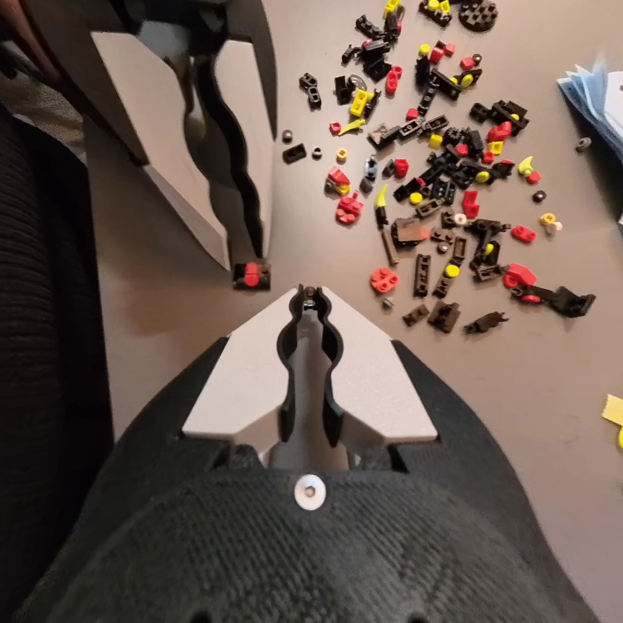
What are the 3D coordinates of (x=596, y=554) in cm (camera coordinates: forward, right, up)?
(15.0, 16.4, -13.9)

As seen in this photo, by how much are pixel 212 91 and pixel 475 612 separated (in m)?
0.182

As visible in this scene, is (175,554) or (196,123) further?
(196,123)

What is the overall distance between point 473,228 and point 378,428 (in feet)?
0.572

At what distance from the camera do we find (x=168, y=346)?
16.4 cm

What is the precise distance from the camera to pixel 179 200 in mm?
124

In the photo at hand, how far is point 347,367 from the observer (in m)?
0.083

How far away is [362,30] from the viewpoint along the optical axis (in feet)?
0.704

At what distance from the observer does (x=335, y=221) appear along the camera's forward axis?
0.184 meters

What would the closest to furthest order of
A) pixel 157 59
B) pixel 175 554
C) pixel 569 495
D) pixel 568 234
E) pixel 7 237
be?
pixel 175 554 < pixel 157 59 < pixel 7 237 < pixel 569 495 < pixel 568 234

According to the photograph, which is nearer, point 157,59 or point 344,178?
point 157,59

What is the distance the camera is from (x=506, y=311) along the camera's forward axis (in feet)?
0.578

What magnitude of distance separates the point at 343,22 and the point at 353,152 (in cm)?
12.3

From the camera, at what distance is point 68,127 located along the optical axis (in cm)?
95.5

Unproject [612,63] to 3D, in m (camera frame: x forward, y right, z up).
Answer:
(0.219, 0.253, 0.208)

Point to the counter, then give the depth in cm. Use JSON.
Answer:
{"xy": [519, 389], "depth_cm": 16.7}

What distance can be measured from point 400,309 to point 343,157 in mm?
117

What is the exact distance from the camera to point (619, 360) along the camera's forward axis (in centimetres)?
17.2
